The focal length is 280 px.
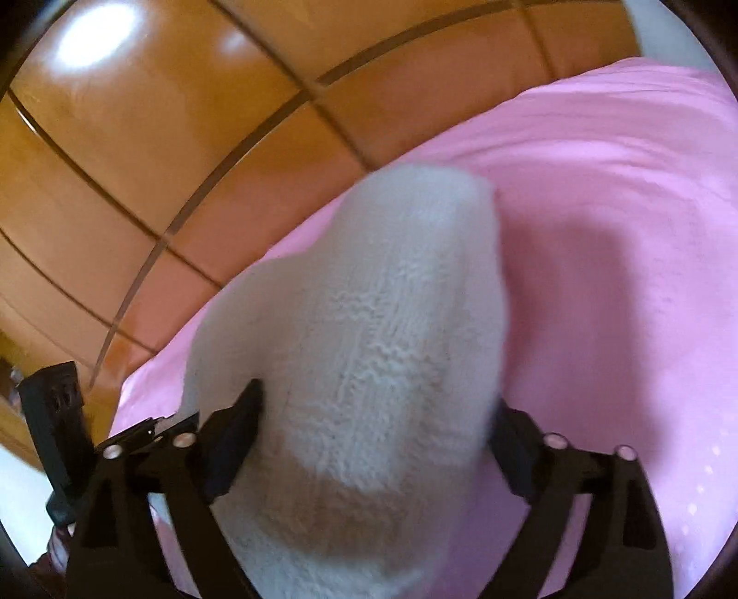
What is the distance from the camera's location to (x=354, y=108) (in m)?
0.359

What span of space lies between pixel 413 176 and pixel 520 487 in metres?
0.160

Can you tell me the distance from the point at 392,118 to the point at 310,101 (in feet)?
0.438

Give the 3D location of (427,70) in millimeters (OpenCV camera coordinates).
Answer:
(95, -377, 317)

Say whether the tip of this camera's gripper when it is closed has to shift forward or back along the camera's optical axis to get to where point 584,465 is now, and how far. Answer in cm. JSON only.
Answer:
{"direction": "back", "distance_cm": 7.4}

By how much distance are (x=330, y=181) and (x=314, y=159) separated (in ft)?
0.163

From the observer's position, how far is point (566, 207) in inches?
6.29

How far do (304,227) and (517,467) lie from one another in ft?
1.491

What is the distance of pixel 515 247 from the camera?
0.171 m

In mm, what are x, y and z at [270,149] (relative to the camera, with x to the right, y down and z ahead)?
(-155, -262, 388)

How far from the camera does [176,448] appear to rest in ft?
0.215

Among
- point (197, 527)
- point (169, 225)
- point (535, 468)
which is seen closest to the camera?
point (197, 527)

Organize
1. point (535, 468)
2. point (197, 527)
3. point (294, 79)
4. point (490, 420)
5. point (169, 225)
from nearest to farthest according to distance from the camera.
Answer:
point (197, 527) → point (535, 468) → point (490, 420) → point (294, 79) → point (169, 225)

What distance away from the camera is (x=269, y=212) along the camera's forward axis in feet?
1.549

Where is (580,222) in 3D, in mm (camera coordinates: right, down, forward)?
(147, -61, 147)

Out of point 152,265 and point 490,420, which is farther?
point 152,265

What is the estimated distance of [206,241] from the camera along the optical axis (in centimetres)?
48.6

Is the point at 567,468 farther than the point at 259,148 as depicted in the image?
No

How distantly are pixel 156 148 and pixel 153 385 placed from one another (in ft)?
1.518

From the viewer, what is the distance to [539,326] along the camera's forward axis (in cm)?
13.6

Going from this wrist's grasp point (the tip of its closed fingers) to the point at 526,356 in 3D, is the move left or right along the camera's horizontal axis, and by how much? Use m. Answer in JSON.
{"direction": "right", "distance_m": 0.084}

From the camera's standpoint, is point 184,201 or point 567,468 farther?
point 184,201

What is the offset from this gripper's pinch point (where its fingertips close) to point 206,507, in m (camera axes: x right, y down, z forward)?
(-0.039, 0.010, -0.082)

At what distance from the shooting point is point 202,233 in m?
0.471

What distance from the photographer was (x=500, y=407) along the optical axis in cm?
9.3

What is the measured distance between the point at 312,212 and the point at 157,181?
0.306m

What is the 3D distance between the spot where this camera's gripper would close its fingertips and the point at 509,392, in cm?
7.3
